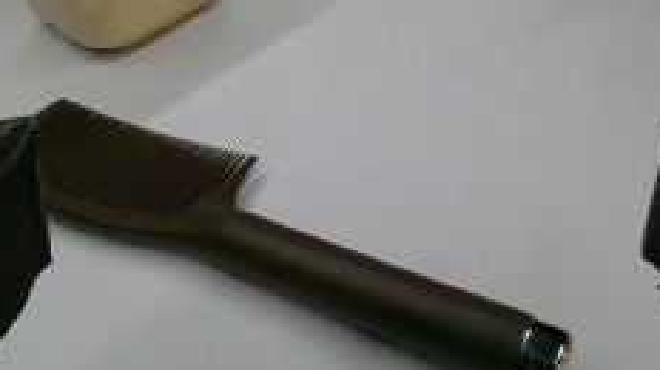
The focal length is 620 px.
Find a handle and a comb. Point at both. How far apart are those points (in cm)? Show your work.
Handle: at (453, 328), depth ~ 15.1 cm
Comb: at (140, 183), depth ~ 21.6 cm
Difference in the image plane ~ 9.8 cm
Depth difference = 21.6 - 15.1 = 6.5 cm
Distance = sqrt(difference in the image plane**2 + depth difference**2) = sqrt(9.8**2 + 6.5**2) = 11.8 cm
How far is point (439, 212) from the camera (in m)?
0.20
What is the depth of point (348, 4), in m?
0.31
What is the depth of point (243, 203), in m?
0.21
